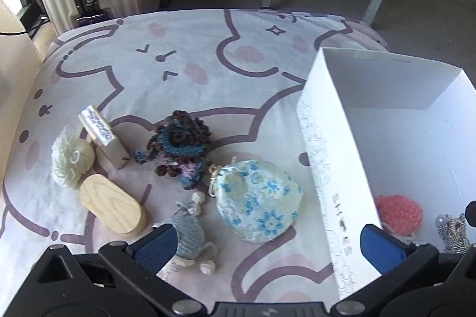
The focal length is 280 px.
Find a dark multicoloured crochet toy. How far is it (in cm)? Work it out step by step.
Location: (182, 144)
Endpoints: (154, 131), (205, 164)
Size in the image = √((205 − 154)² + (164 − 131)²) = 61 px
Physical size ≈ 6.6 cm
Distance = focal length × physical size ÷ size in the image = 280 × 6.6 ÷ 61 = 30.3 cm
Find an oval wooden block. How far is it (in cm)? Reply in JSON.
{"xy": [113, 207], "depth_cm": 27.1}
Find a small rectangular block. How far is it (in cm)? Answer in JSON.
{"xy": [104, 136], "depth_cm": 27.5}
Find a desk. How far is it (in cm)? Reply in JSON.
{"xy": [128, 70], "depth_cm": 38.9}
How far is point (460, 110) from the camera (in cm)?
36.5
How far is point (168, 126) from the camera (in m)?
0.29
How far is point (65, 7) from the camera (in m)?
0.40
